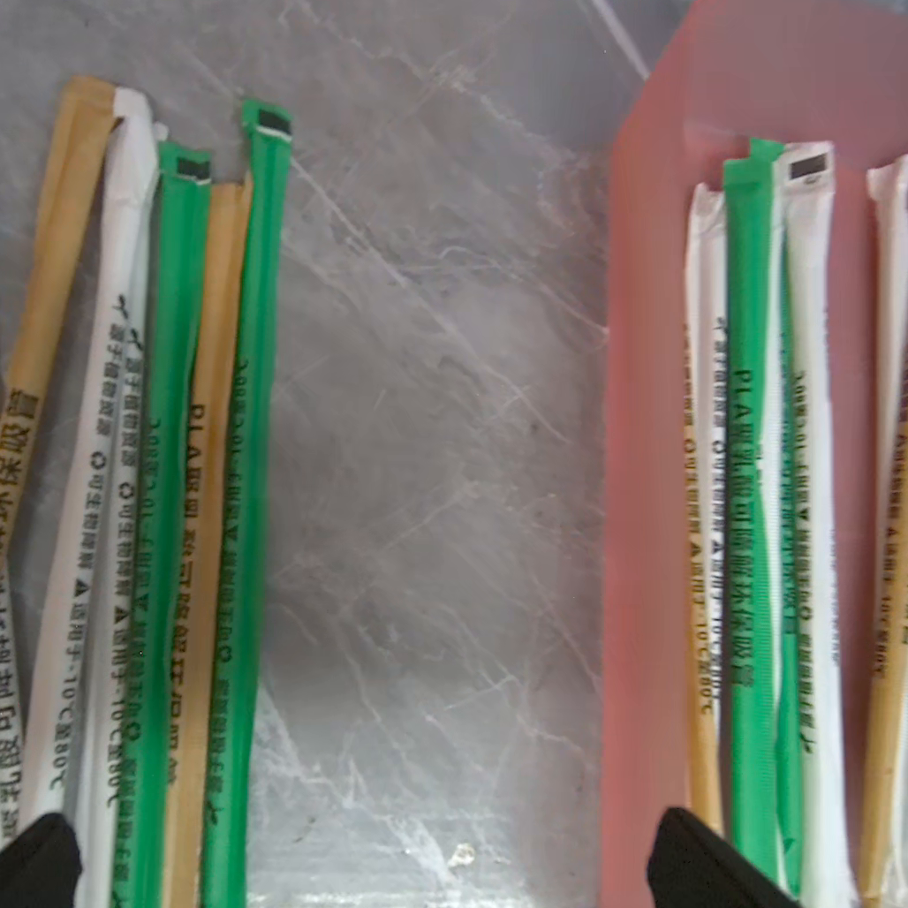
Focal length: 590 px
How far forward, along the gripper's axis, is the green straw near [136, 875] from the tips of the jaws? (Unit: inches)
1.1 inches

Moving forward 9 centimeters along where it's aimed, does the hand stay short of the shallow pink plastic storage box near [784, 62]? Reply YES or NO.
YES

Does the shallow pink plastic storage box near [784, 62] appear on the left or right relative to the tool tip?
Right

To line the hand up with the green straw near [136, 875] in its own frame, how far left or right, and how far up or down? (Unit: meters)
0.057 meters left / 0.050 meters down

